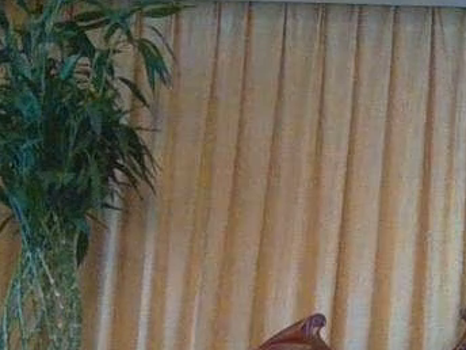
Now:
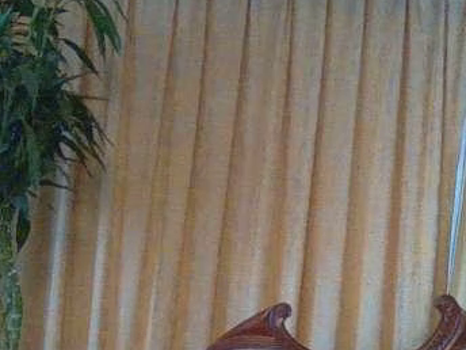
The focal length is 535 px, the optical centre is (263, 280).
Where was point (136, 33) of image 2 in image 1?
[180, 66]
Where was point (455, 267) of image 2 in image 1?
out of view
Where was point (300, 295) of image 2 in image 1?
[333, 306]
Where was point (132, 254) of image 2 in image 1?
[177, 269]
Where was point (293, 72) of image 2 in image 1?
[325, 99]
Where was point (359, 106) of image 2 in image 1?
[388, 129]
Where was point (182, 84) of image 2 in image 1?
[223, 112]
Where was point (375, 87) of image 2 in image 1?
[403, 111]
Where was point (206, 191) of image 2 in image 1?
[245, 211]
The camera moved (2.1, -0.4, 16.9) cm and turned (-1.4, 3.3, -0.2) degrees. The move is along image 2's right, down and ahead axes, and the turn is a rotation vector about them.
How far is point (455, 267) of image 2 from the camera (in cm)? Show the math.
In image 1: out of view, so can't triangulate
Depth by eye ≈ 229.2 cm
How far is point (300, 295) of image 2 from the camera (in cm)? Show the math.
In image 1: (333, 306)
Lens distortion: small
With the camera's turn undone = (333, 306) rotated by (1.4, -3.3, 0.2) degrees = (302, 293)
Shift in x = 302 - 300 = 2 px, too small to triangulate
Depth by eye ≈ 234.1 cm
